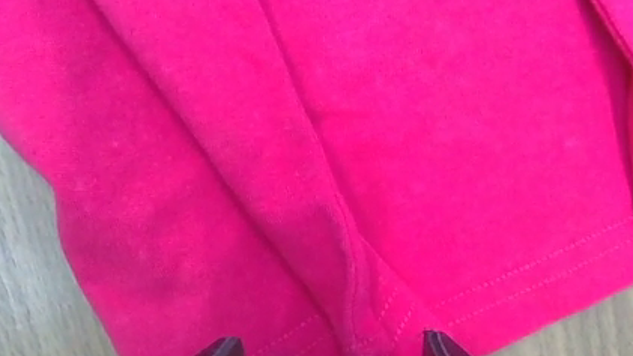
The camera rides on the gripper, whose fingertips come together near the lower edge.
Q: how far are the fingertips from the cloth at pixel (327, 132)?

Approx. 6 cm.

